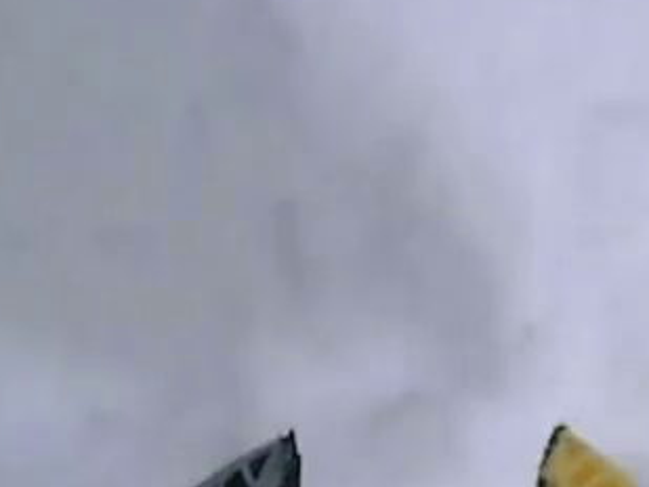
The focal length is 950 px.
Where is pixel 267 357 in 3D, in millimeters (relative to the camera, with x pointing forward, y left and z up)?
(138, 8, -17)

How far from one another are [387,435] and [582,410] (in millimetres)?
30

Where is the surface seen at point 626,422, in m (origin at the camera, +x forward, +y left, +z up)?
(0.142, -0.047, -0.028)

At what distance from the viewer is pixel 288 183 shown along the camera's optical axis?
138mm

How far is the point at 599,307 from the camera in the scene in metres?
0.142

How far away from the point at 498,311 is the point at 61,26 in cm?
7.4

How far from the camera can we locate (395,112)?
0.455 ft

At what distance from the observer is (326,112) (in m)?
0.138

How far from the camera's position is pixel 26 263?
0.445 feet

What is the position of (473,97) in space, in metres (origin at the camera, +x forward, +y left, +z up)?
(0.140, -0.022, 0.021)

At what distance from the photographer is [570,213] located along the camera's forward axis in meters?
0.141

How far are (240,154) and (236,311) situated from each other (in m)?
0.023

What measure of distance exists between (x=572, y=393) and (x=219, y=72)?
70 millimetres

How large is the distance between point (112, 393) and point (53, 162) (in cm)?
3.3

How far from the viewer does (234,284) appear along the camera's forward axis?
13.8cm

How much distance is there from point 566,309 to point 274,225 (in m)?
0.046

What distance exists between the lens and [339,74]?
0.138 meters

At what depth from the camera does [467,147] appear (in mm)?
140
